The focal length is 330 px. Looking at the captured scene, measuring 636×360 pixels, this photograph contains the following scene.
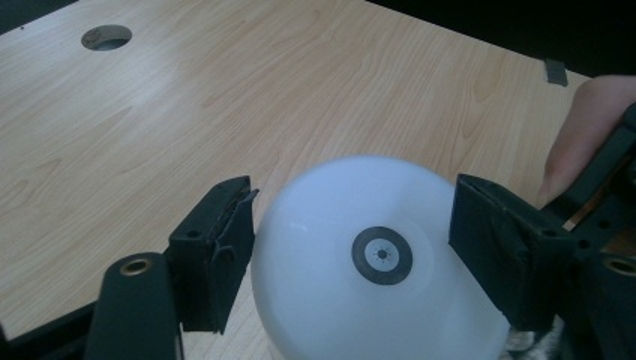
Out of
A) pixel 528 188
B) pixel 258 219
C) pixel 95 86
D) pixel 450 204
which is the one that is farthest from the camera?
pixel 95 86

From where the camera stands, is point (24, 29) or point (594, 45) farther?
point (594, 45)

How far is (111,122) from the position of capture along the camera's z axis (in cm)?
28.1

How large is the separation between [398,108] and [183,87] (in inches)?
8.22

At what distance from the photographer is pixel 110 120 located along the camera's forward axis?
0.28 m

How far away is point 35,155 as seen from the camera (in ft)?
0.84

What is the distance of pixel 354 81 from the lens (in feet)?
1.11

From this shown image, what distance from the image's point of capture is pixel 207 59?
0.34 m

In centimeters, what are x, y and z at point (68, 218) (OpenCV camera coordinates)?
(-17.6, 2.7, 22.8)

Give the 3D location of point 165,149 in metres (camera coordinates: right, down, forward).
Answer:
(-0.126, -0.026, 0.269)

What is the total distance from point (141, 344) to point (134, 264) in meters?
0.02

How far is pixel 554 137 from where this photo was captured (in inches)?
12.39

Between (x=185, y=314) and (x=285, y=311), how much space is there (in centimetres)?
2.3

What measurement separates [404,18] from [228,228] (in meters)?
0.43

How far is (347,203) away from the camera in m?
0.10

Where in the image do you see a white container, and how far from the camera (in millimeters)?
(375,263), 86 millimeters

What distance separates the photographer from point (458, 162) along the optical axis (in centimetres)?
28.6

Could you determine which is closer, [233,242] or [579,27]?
[233,242]
